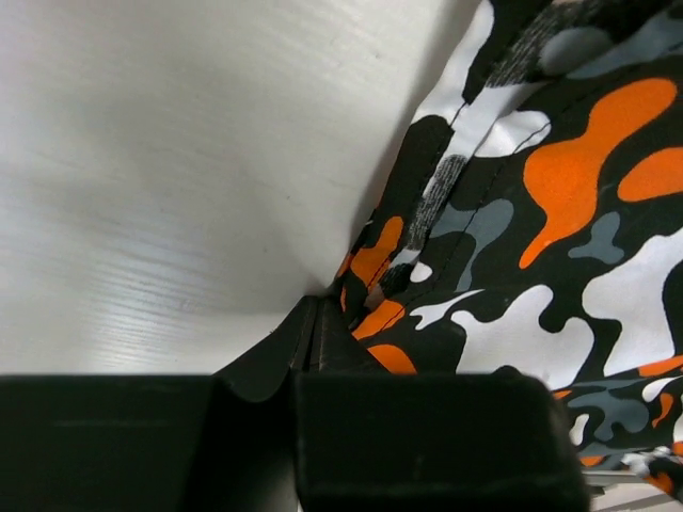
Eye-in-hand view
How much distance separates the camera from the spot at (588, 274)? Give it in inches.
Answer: roughly 5.6 inches
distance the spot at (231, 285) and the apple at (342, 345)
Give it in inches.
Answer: not visible
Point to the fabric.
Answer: (556, 213)
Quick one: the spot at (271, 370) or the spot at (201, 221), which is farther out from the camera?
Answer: the spot at (201, 221)
